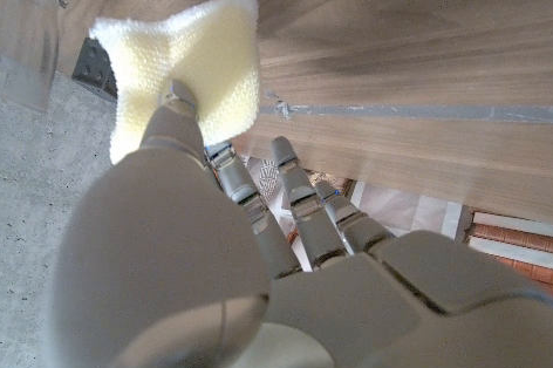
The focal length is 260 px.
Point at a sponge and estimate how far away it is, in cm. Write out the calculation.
Position in the image: (188, 67)
Edge pixels: (119, 88), (258, 62)
Apparent span = √((258 - 119)² + (88 - 62)²) = 141 px
Actual span ≈ 6.9 cm
Depth = focal length · actual span / apparent span = 260 · 6.9 / 141 = 12.7 cm
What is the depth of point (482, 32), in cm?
12.2
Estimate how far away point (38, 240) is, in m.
0.711
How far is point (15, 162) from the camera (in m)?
0.647
